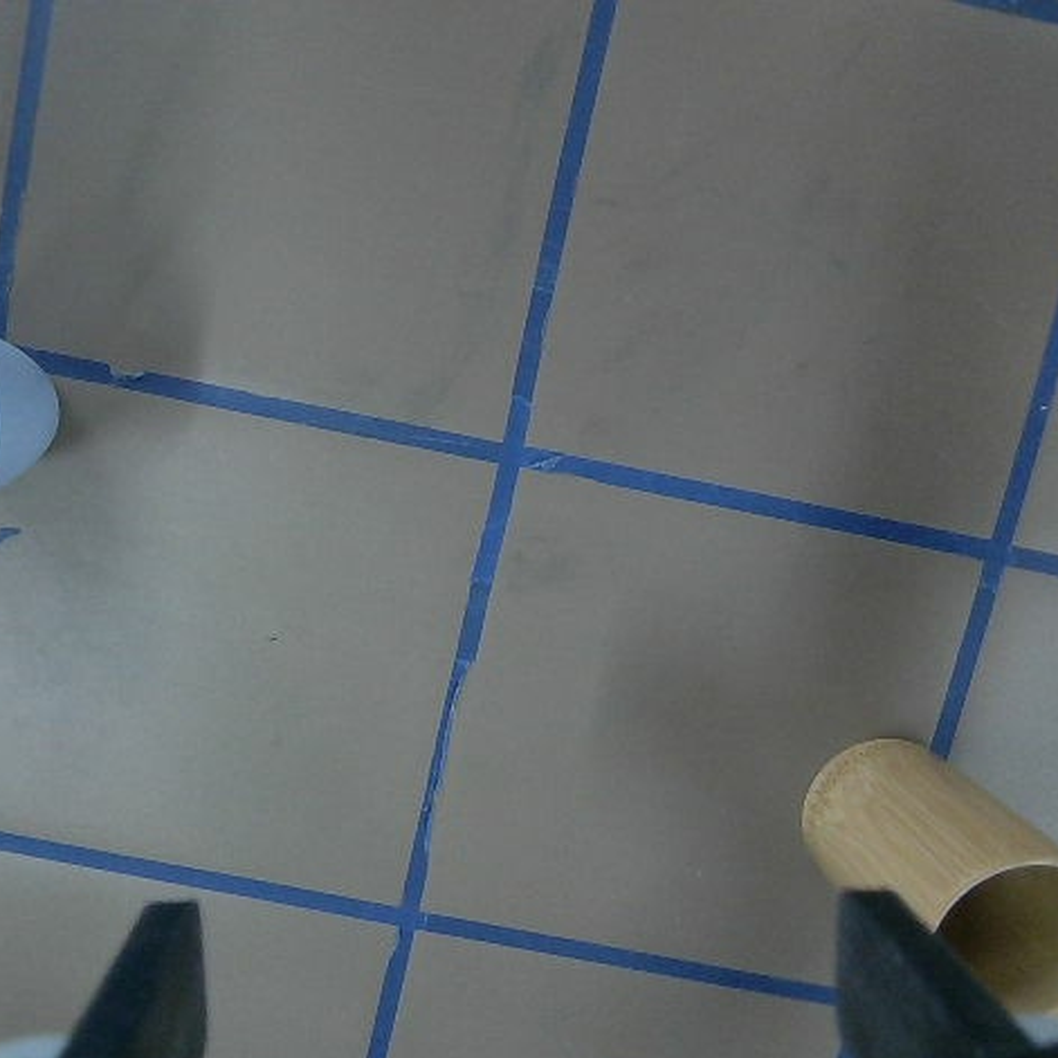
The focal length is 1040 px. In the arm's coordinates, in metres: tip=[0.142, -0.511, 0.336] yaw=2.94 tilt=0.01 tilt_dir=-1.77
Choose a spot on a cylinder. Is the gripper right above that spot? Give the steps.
Cylinder: at (892, 818)
Going straight down, the gripper lands at: (463, 588)
Offset right in the picture ≈ 0.179 m
Offset up in the picture ≈ -0.094 m
Picture right, in the arm's axes = (cos(yaw), sin(yaw)) = (cos(2.94), sin(2.94)) = (-0.980, 0.200)
Picture up, in the arm's axes = (-sin(yaw), cos(yaw)) = (-0.200, -0.980)
Move = offset right * picture right + offset up * picture up = 0.179 * (-0.980, 0.200) + (-0.094) * (-0.200, -0.980) = (-0.157, 0.128) m
Goal = tip + move = (0.142, -0.511) + (-0.157, 0.128) = (-0.015, -0.383) m
Length of the move = sqrt((-0.157)^2 + 0.128^2) = 0.203 m
Lined up (within 0.02 m)? 0.203 >= 0.02, so no
